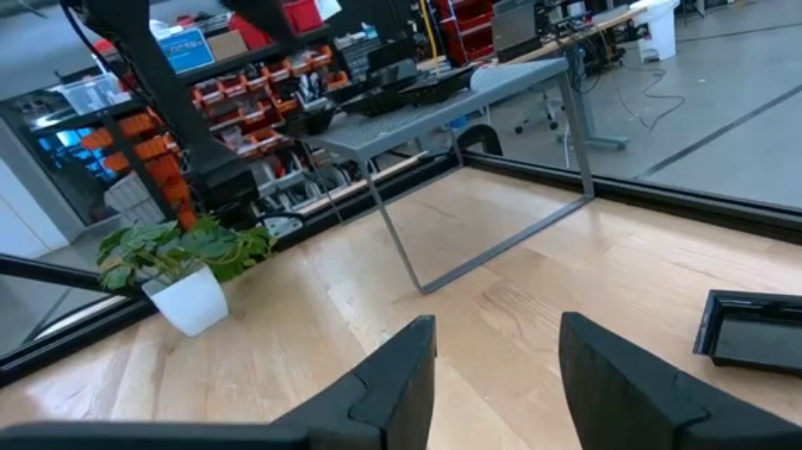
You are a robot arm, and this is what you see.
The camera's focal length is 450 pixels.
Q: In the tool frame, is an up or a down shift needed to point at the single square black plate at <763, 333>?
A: Down.
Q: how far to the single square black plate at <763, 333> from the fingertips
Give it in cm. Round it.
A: About 24 cm.
